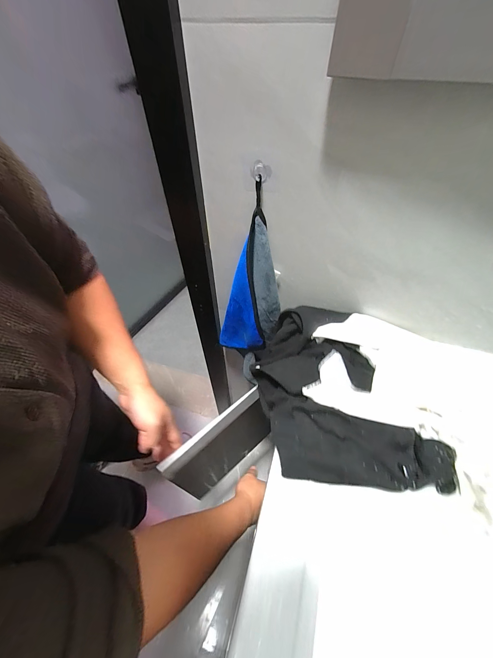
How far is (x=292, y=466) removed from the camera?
1.034 ft

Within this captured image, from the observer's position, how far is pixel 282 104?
246 millimetres

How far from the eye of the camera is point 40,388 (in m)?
0.226

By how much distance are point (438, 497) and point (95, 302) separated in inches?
20.82

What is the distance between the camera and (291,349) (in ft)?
1.333

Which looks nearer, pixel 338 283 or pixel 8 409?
pixel 8 409

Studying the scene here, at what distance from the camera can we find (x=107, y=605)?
8.78 inches

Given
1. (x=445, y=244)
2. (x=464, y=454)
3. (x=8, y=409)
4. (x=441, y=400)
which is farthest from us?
(x=441, y=400)

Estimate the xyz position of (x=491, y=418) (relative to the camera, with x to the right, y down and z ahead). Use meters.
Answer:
(0.375, 0.135, 0.400)

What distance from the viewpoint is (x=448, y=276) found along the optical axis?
1.143 feet

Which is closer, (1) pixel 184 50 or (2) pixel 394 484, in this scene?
(1) pixel 184 50

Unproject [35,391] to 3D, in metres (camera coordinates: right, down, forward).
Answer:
(-0.177, 0.052, 0.217)

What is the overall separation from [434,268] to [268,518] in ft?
1.251

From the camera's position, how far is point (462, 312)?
14.95 inches

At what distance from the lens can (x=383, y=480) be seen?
327 millimetres

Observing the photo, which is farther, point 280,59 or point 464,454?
point 464,454

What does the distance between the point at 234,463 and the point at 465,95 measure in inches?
32.62

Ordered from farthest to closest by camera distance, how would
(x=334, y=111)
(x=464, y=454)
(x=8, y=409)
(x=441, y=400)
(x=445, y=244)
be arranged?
(x=441, y=400) → (x=464, y=454) → (x=445, y=244) → (x=334, y=111) → (x=8, y=409)

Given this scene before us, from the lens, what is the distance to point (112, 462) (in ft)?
2.823

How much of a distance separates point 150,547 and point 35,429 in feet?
0.648

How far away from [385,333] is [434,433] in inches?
5.89

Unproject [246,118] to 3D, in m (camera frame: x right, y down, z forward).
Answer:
(0.000, -0.224, 0.267)

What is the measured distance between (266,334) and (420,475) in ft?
1.022
